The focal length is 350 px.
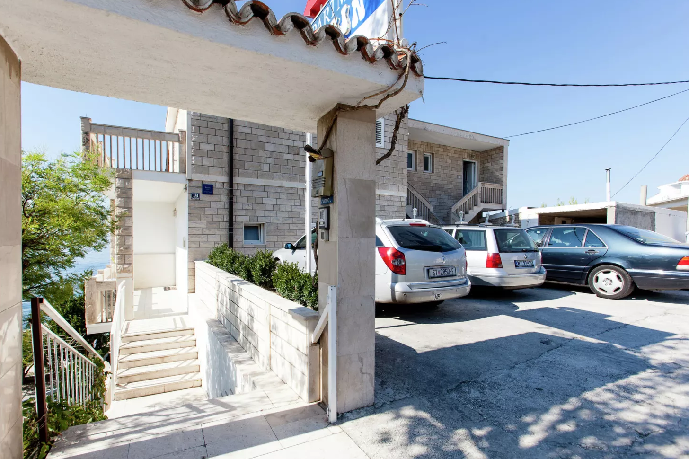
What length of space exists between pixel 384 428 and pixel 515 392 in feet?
4.46

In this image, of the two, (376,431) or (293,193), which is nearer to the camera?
(376,431)

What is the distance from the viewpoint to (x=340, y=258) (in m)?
2.95

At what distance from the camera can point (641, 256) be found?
271 inches

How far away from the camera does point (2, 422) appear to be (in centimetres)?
196

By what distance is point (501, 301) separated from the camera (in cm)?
707

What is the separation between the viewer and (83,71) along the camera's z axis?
8.17ft

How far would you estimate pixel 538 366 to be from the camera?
3.80 m

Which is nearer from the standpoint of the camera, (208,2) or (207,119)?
(208,2)

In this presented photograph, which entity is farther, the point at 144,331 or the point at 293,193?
the point at 293,193

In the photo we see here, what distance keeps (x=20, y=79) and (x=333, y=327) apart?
9.24 feet

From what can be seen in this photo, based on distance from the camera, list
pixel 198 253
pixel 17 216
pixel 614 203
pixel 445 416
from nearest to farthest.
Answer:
pixel 17 216 < pixel 445 416 < pixel 198 253 < pixel 614 203

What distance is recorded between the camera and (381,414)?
2.89 meters

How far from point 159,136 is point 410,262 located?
7935mm

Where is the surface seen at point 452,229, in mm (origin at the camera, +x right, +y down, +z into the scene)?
(2321, 9, 7600)

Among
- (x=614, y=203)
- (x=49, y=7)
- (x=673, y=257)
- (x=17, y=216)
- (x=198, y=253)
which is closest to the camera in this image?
(x=49, y=7)

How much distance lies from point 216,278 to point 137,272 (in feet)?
23.9

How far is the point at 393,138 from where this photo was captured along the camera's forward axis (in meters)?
3.45

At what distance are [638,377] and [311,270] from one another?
4143 millimetres

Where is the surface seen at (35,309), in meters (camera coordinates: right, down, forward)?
(-2.38, 0.61, 2.64)

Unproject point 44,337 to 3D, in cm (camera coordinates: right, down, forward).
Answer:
(-369, 133, 421)

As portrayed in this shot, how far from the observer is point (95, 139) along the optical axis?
339 inches

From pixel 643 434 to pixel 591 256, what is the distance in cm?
586
